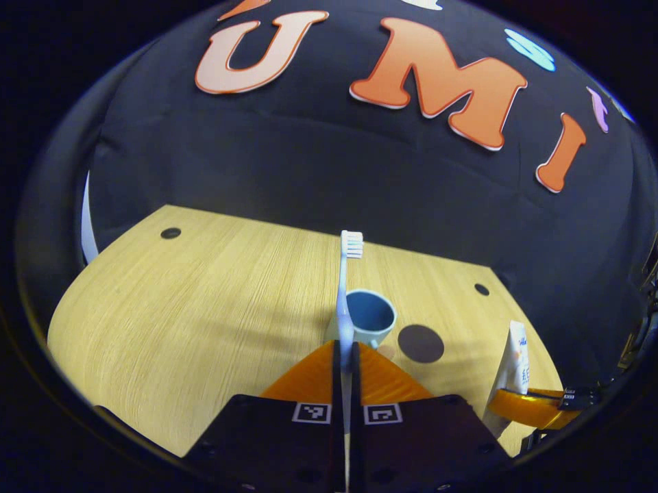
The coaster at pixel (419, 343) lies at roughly 33.1 centimetres from the camera.
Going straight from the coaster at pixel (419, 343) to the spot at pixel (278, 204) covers 47.1 centimetres.
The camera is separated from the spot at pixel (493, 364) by 28.2 centimetres.
